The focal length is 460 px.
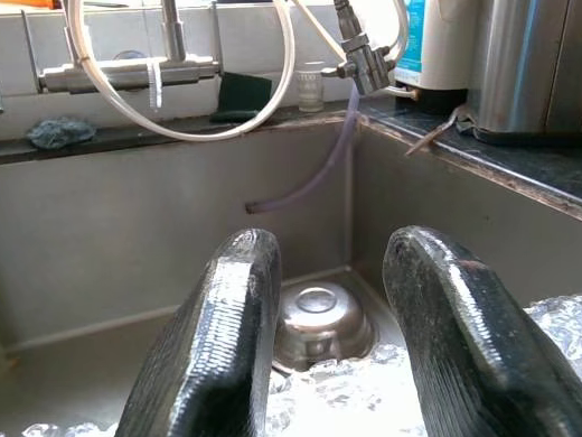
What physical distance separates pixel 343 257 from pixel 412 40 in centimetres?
29.7

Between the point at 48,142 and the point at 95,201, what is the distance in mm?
77

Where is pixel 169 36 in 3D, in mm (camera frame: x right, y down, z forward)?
(-129, -194, 473)

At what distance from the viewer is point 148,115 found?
20.60 inches

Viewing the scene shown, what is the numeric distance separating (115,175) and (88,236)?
79 mm

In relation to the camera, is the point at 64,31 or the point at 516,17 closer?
the point at 516,17

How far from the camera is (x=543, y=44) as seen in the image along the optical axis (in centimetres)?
36.7

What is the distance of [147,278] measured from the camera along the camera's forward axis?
55.1 cm

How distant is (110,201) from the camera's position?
1.648 ft

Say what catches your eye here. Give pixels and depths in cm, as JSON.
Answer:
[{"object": "upturned steel bowl", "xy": [320, 322], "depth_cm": 49.5}]

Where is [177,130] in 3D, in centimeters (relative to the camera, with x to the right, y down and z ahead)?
(-12.8, -10.0, 50.5)

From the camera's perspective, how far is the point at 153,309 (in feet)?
1.87

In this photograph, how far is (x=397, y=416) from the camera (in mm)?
118

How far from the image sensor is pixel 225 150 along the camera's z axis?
0.53 m

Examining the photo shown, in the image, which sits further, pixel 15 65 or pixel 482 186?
pixel 15 65

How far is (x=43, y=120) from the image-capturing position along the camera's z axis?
1.589 ft

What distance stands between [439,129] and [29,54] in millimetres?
429

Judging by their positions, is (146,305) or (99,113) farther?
(146,305)
